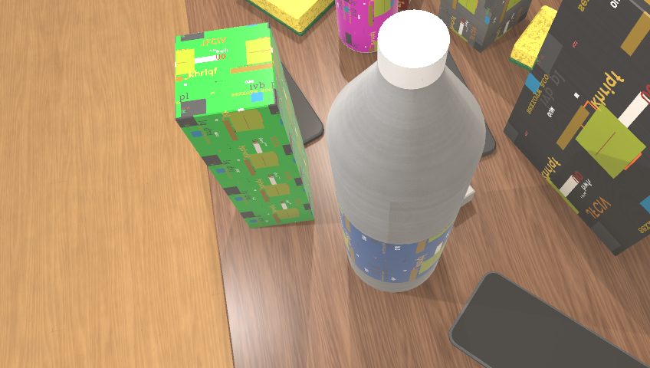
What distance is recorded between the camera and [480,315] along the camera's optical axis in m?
0.471

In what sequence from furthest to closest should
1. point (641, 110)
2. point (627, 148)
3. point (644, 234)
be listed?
point (644, 234), point (627, 148), point (641, 110)

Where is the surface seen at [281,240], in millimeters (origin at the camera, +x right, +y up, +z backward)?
(-42, -55, -523)

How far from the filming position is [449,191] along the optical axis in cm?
28.0

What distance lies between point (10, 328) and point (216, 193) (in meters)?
1.000

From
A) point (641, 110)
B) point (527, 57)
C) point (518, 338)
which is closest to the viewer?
point (641, 110)

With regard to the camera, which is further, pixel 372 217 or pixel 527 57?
pixel 527 57

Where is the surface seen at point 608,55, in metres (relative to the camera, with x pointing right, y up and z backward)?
(0.191, 0.087, -0.361)

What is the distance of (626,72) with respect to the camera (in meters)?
0.355

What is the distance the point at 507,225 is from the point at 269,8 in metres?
0.354

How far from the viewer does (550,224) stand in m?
0.505

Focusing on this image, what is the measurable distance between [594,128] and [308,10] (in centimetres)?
32.5

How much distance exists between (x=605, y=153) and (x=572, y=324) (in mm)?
151

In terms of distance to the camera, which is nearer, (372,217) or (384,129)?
(384,129)

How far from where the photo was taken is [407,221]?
30.8 centimetres

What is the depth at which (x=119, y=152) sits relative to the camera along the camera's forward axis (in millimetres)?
1414

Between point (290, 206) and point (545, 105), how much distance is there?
23.9 centimetres

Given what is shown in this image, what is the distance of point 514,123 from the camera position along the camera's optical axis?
517mm

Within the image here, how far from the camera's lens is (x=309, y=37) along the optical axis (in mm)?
615

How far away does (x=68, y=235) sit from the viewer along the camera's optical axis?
1.334 metres

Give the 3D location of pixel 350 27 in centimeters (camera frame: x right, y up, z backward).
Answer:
(2.7, 16.5, -56.3)

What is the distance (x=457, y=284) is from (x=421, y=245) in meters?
0.152
